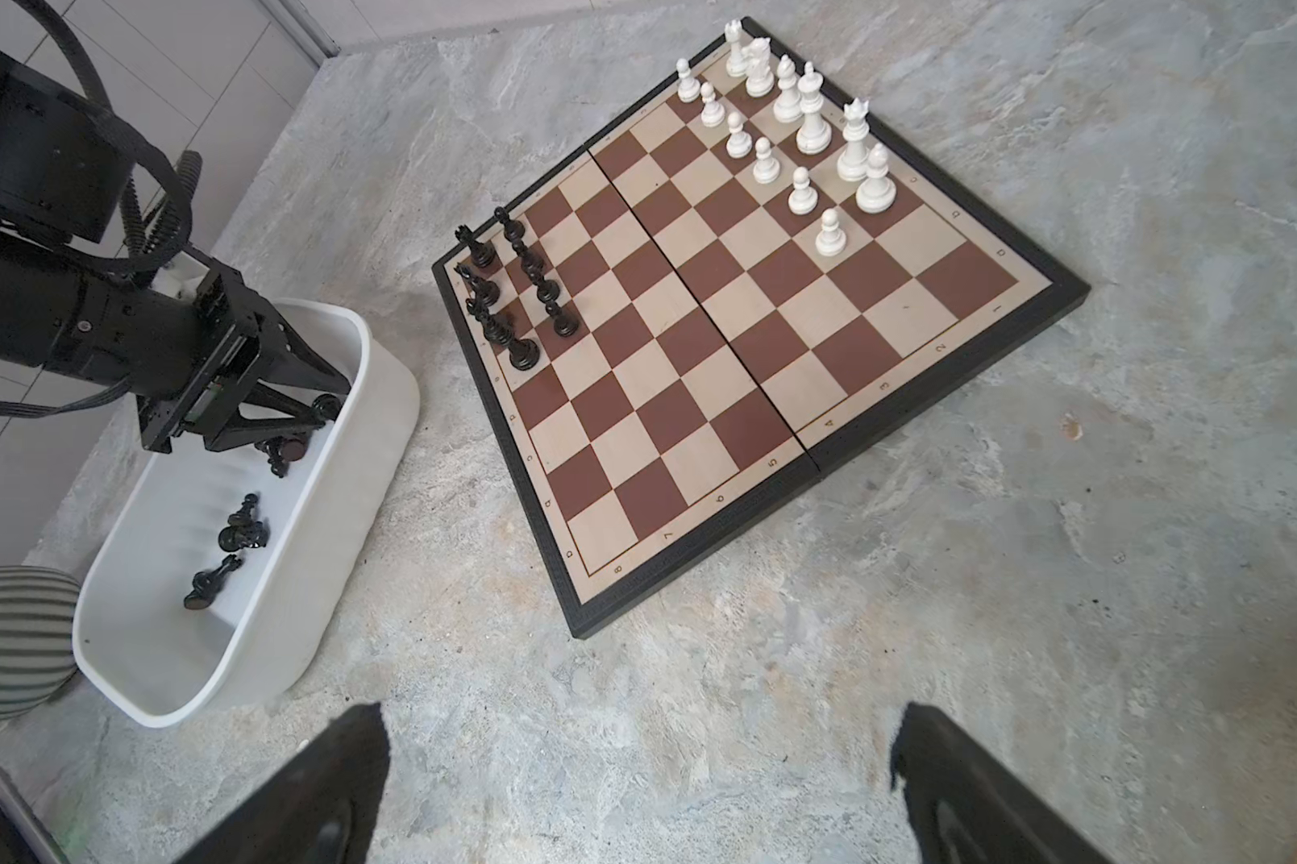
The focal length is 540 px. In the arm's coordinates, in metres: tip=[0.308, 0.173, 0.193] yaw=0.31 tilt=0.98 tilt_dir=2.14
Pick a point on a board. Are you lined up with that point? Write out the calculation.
Board: at (729, 342)
Spot straight below the gripper: (776, 725)
Offset right in the image ≈ -0.002 m
Offset up in the image ≈ 0.178 m
Image right, in the arm's axes = (cos(yaw), sin(yaw)) = (cos(0.31), sin(0.31)) = (0.952, 0.305)
Image up, in the arm's axes = (-sin(yaw), cos(yaw)) = (-0.305, 0.952)
Move = offset right * image right + offset up * image up = -0.002 * (0.952, 0.305) + 0.178 * (-0.305, 0.952) = (-0.056, 0.169) m
Goal = tip + move = (0.308, 0.173) + (-0.056, 0.169) = (0.252, 0.342) m
Length of the move = sqrt((-0.056)^2 + 0.169^2) = 0.178 m
Lined up (within 0.02 m)? 0.178 >= 0.02, so no
